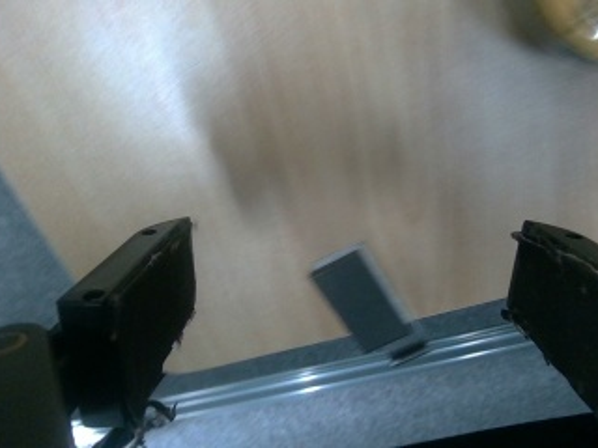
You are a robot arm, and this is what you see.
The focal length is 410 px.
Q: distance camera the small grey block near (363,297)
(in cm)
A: The depth is 15.4 cm.
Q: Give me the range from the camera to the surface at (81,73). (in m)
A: 0.115 m or so.
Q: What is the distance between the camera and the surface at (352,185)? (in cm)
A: Roughly 13.2 cm.
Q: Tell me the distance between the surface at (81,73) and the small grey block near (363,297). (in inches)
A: Estimated: 4.6 in.
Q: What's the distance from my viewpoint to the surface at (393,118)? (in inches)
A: It's 4.8 in away.
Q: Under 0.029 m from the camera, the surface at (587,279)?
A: no
